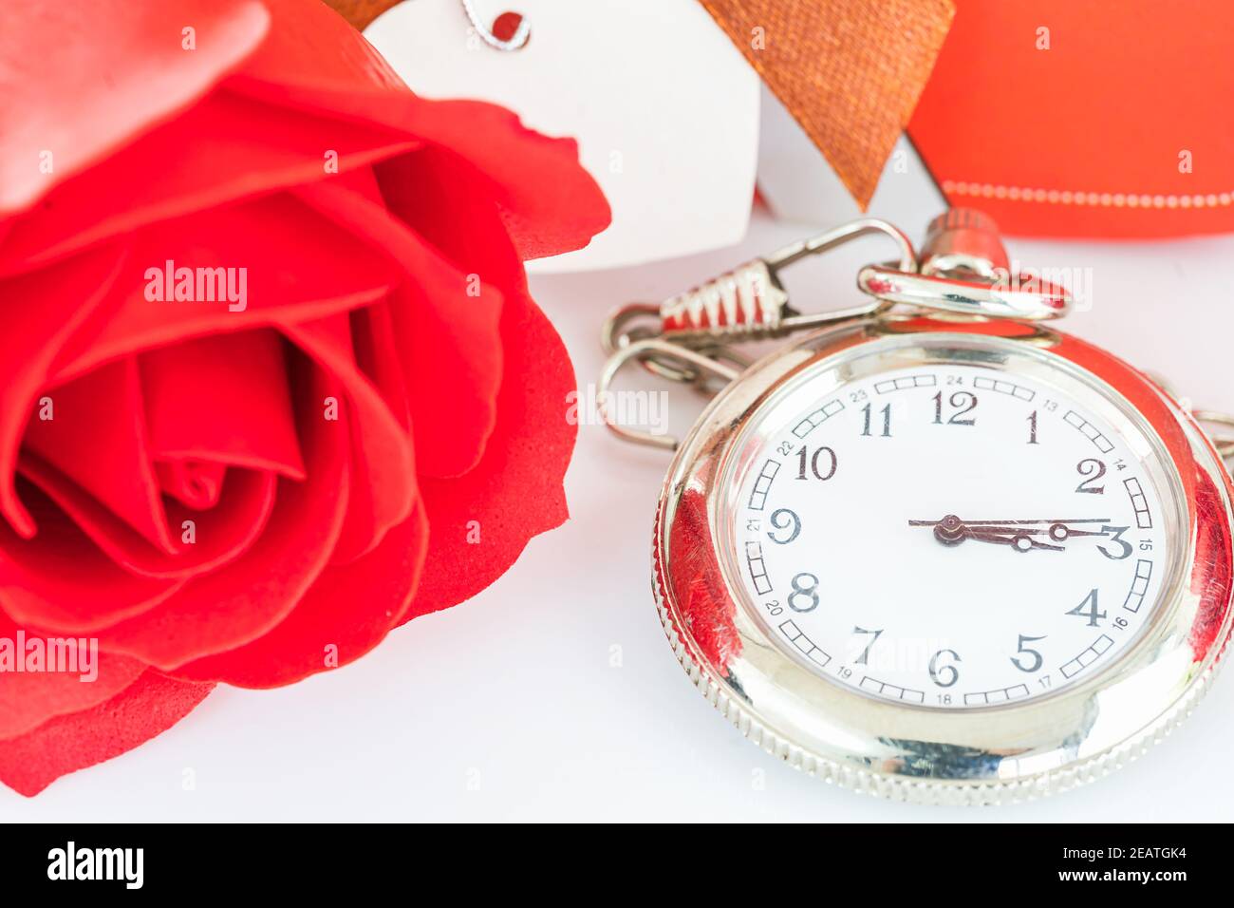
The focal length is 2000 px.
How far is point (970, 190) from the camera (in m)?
0.19
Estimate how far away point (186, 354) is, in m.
0.13
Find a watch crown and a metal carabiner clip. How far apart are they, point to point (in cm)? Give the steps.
Watch crown: pixel (963, 246), depth ≈ 16.7 cm
Metal carabiner clip: pixel (744, 302), depth ≈ 17.5 cm
Difference across the image ≈ 1.8 cm
Depth difference = 17.5 - 16.7 = 0.8 cm
Total distance = sqrt(difference across the image^2 + depth difference^2) = sqrt(1.8^2 + 0.8^2) = 2.0 cm
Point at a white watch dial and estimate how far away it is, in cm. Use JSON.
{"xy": [949, 535], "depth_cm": 15.4}
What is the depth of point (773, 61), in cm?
17.3
